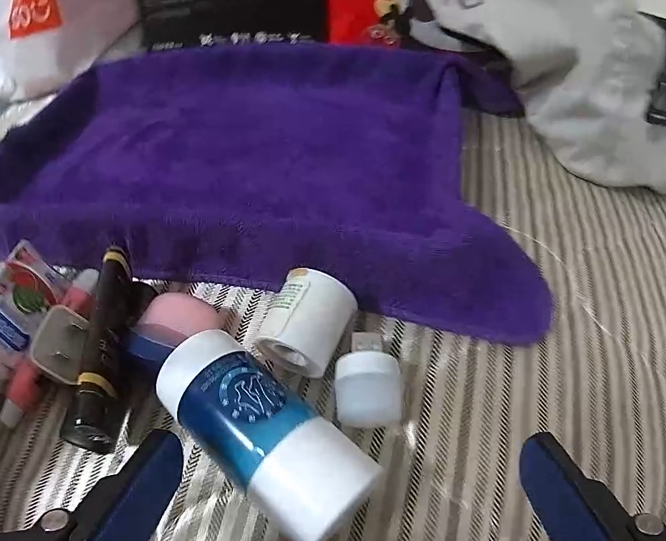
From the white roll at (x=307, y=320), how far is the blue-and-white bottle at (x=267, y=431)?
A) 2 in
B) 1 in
A)

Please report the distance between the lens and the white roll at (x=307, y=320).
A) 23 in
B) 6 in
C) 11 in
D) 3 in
B)

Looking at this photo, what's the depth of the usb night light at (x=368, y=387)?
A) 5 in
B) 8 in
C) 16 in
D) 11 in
A)

